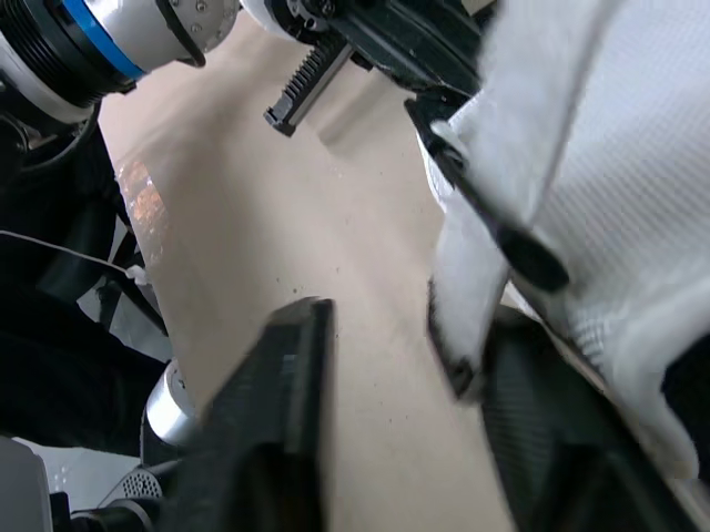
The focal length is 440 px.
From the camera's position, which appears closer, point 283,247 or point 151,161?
point 283,247

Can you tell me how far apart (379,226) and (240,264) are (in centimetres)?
7.7

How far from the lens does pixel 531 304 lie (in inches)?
2.89

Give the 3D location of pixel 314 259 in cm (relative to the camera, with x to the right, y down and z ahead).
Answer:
(-1.9, -0.3, 19.4)

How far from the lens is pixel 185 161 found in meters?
0.266

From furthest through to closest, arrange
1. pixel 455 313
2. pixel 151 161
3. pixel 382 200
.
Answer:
pixel 151 161
pixel 382 200
pixel 455 313

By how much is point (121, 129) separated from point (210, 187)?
134mm

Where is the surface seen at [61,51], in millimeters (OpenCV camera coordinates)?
(-133, -96, 191)

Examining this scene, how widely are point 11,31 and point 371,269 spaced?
0.617ft

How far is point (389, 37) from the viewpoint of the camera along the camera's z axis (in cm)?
11.8

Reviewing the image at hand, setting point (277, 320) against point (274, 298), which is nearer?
point (277, 320)

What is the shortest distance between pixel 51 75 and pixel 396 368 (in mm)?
202

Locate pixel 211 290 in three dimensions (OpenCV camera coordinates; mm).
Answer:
(-74, 12, 218)

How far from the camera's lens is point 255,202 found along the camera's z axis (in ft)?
0.732

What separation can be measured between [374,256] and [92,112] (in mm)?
174

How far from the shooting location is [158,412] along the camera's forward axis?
1.219 feet

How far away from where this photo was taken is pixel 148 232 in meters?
0.262

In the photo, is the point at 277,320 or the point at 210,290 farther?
the point at 210,290

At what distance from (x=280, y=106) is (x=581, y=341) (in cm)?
14.6

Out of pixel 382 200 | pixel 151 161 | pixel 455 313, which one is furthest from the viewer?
pixel 151 161

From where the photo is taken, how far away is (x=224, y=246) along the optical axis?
22.3 cm

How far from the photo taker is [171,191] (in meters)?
0.264

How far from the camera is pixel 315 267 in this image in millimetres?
192
